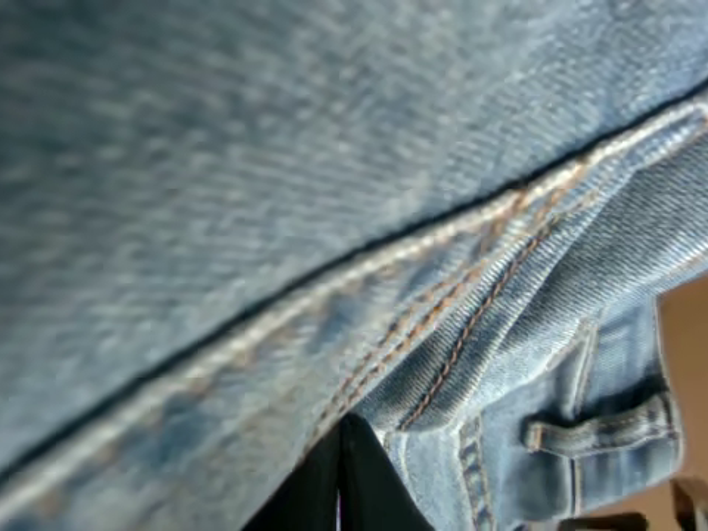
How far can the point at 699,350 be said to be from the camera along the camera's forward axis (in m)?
0.974

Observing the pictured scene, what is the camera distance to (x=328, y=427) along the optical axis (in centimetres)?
8.4

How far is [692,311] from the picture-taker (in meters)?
0.991

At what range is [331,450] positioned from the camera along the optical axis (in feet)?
0.245

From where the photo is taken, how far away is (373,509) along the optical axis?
0.059m

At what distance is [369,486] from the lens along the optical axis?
6.4 cm

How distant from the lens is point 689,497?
1.339 feet
